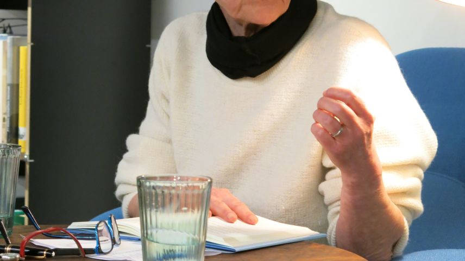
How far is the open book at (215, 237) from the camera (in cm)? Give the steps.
Endpoints: (67, 227), (309, 229)
True size ≈ 36.4 cm
Size in the image = √((309 - 67)² + (229 - 227)²) = 242 px
Focal length ≈ 1270 px
Distance from the camera = focal length × true size / size in the image = 1270 × 36.4 / 242 = 191.0 cm
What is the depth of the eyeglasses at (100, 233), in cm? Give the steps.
Endpoints: (22, 207), (120, 242)
True size ≈ 15.0 cm
Size in the image = √((120 - 22)² + (242 - 207)²) = 104 px
Distance from the camera = focal length × true size / size in the image = 1270 × 15.0 / 104 = 183.2 cm
